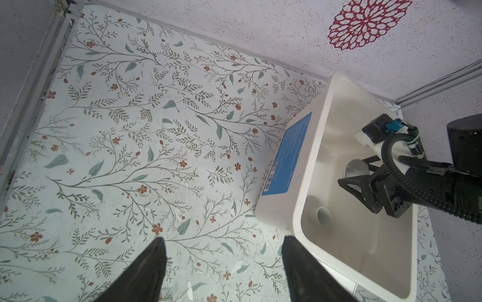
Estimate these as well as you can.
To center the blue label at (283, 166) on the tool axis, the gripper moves 5 inches to the right and 4 inches down.
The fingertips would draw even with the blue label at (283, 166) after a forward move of 10 inches.
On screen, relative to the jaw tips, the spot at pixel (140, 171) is higher.
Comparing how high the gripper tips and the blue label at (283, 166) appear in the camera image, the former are lower.
